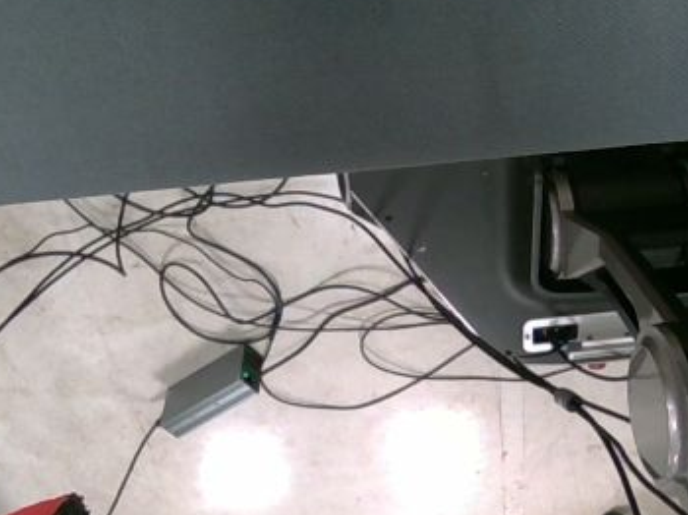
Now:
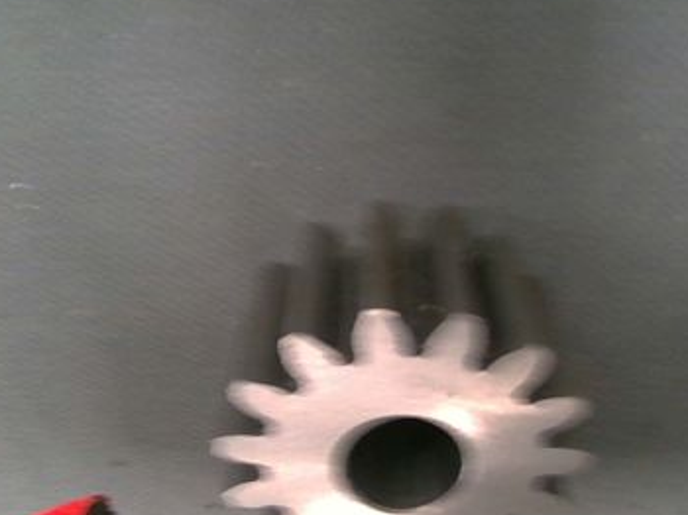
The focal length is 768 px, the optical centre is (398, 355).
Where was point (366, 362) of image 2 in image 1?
out of view
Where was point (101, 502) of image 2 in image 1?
on the gripper
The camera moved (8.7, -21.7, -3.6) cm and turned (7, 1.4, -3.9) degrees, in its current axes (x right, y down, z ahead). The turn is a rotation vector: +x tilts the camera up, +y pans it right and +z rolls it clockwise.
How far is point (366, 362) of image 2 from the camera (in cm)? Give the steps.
In image 1: out of view, so can't triangulate
Estimated depth ≈ 7.8 cm
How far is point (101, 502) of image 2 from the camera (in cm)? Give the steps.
In image 1: it moves with the camera, so can't triangulate
Estimated depth ≈ 9.6 cm
